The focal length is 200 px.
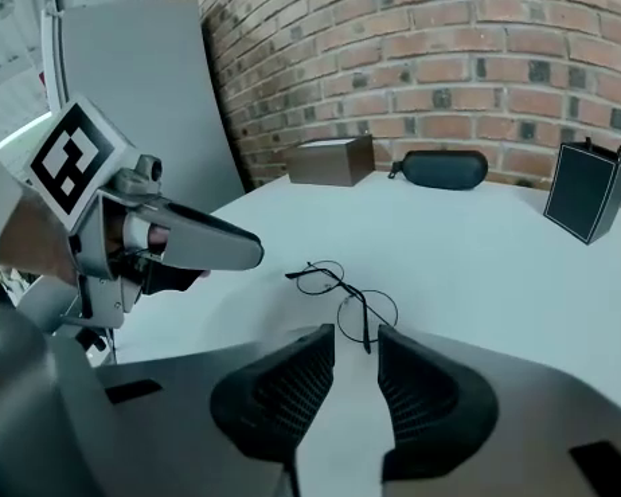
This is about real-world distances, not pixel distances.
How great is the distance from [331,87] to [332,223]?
14.78 inches

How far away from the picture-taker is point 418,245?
0.230 metres

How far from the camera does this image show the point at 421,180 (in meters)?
0.334

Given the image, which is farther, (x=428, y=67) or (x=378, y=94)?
(x=378, y=94)

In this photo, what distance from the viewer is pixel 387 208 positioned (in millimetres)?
314

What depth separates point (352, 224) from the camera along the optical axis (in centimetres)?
30.6

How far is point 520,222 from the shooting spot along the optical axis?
193 mm

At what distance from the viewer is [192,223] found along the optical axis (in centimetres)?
14.2

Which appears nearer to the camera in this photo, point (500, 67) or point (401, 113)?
point (500, 67)

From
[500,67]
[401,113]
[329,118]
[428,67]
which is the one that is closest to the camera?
[500,67]

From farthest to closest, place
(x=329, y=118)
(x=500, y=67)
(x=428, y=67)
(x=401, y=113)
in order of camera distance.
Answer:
(x=329, y=118), (x=401, y=113), (x=428, y=67), (x=500, y=67)

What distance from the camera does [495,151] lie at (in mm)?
271

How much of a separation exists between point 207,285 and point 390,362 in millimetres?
268

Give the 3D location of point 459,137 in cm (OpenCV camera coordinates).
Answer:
(29.7, -22.6, 30.6)

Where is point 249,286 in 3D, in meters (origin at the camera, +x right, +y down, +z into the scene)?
(-0.078, 0.049, 0.261)

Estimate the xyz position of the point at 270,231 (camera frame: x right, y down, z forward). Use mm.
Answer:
(-69, -28, 358)

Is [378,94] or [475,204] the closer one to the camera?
[475,204]

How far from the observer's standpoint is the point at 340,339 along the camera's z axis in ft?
0.569

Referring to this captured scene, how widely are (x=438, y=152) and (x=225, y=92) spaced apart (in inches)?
32.87

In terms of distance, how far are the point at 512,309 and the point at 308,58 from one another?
2.131 ft

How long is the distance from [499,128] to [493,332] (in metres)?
0.385

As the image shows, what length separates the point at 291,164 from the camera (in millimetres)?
498

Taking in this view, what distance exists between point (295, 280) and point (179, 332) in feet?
0.518
